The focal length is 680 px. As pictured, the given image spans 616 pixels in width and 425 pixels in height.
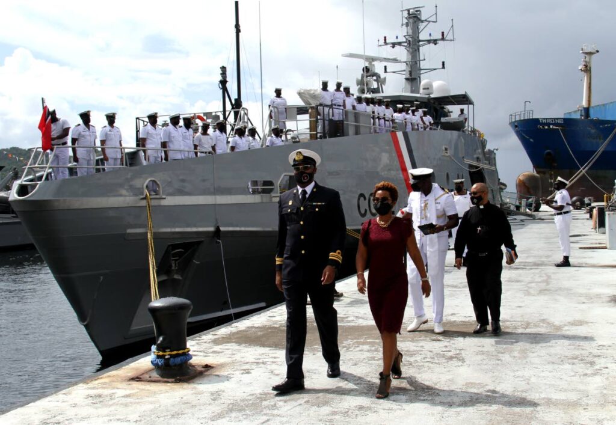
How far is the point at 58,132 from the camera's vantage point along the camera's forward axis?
1066 cm

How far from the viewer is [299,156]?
5.05 metres

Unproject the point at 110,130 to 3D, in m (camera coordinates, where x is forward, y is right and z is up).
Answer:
(10.87, -3.16, 1.32)

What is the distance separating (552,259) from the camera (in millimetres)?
13242

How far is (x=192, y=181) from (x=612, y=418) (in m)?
7.76

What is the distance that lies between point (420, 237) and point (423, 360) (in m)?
1.62

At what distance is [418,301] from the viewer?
6770mm

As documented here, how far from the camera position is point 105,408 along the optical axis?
4609 millimetres

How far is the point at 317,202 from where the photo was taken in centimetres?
505

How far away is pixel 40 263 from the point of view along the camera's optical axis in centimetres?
2959

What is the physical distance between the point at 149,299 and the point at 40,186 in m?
2.39

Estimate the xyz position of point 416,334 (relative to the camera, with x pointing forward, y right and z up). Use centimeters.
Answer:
(668, 107, -120)

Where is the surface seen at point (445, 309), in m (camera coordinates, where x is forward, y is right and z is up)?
(8.08, 1.63, -1.15)

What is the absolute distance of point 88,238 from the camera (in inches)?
370

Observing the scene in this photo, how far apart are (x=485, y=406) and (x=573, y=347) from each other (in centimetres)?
196

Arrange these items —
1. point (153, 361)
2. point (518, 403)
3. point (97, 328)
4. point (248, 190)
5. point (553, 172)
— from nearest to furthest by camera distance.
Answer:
point (518, 403)
point (153, 361)
point (97, 328)
point (248, 190)
point (553, 172)

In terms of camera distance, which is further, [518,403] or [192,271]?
[192,271]

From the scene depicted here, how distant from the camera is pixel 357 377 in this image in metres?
5.12

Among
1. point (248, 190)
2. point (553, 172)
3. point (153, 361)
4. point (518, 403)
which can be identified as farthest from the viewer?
point (553, 172)

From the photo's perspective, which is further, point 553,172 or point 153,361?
point 553,172

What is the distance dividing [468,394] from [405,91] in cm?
2339

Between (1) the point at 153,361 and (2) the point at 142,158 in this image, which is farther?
(2) the point at 142,158

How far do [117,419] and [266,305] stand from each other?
803 cm
